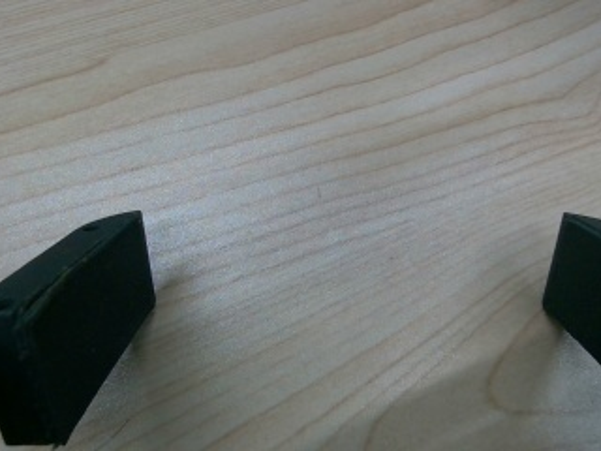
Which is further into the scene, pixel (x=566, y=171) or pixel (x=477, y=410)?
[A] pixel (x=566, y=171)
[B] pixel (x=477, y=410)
A
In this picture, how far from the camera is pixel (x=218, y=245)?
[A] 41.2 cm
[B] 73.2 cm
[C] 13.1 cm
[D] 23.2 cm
C
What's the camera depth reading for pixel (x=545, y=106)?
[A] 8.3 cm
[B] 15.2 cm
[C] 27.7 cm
B
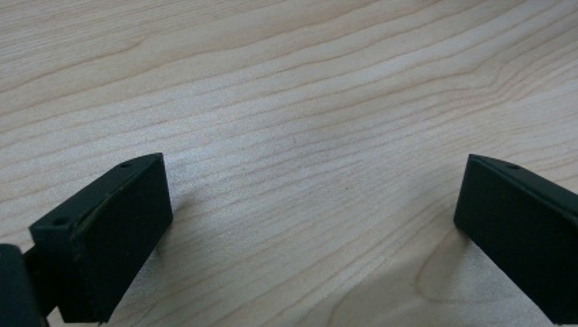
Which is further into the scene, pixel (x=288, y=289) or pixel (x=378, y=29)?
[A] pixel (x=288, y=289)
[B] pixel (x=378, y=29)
B
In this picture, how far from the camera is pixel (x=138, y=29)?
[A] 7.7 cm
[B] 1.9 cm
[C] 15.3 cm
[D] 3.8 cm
C
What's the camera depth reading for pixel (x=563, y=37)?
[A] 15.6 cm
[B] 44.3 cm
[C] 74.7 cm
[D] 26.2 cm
A
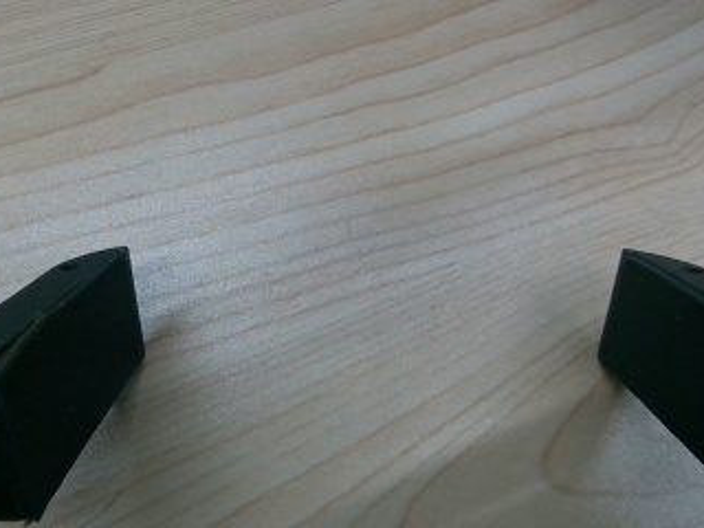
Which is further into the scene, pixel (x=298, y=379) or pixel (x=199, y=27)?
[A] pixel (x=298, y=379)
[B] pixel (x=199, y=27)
B
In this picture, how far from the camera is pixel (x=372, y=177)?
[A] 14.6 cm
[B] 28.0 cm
A
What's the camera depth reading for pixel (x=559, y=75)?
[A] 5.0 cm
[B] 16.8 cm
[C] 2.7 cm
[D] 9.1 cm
B
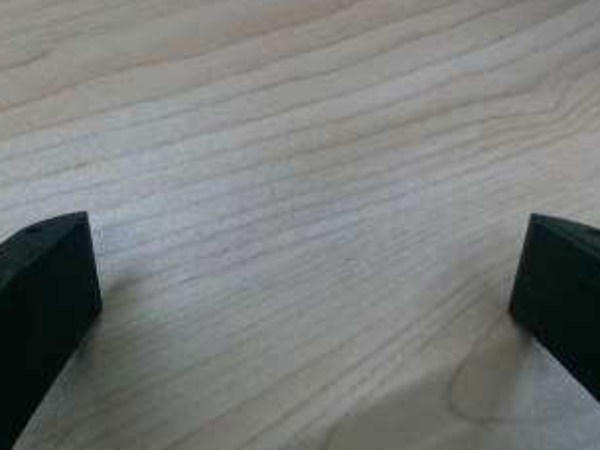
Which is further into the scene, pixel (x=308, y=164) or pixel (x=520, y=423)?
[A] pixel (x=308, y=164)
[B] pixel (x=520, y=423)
A
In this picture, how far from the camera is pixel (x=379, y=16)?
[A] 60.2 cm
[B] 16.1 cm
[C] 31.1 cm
B
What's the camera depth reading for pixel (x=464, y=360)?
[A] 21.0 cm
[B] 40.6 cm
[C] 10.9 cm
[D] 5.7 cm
C
